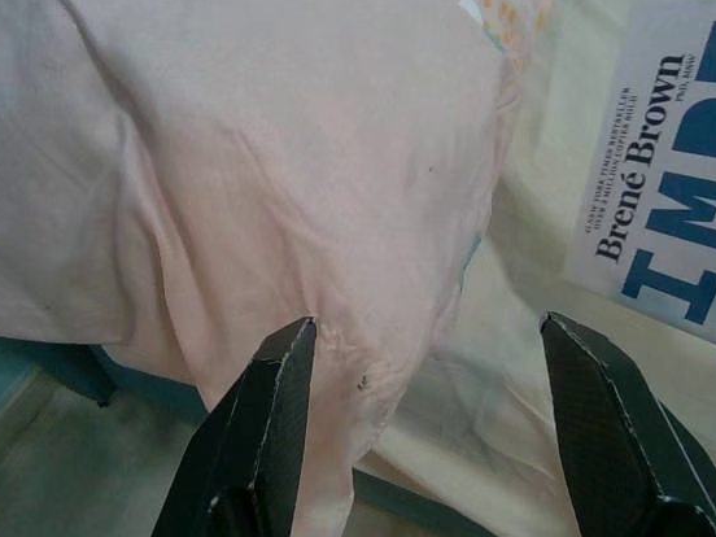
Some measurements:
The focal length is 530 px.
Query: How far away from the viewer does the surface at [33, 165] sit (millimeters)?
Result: 214 mm
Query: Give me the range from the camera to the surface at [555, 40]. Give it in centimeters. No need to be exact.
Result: 52 cm
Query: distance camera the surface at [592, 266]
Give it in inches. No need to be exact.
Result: 11 in
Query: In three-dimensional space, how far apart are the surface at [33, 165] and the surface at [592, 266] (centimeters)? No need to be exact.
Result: 26 cm
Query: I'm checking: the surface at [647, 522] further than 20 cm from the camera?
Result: no
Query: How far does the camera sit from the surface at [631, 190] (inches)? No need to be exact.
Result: 10 in
